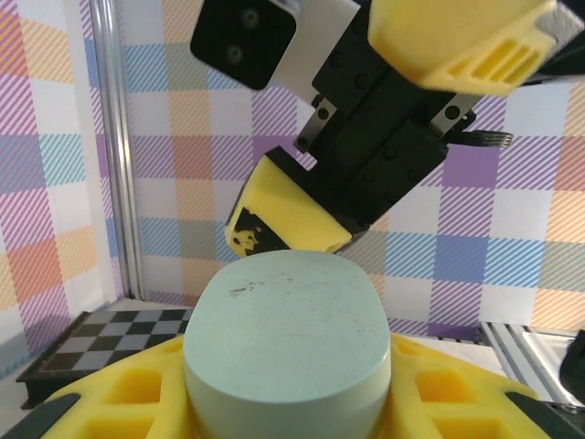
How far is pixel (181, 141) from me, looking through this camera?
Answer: 28.9 inches.
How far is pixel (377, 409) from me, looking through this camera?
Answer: 2.4 inches.
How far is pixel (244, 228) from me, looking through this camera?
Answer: 5.5 inches.
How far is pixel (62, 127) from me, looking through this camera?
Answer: 25.1 inches.
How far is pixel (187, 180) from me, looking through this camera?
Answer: 29.6 inches.
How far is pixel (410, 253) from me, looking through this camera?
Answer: 26.5 inches.
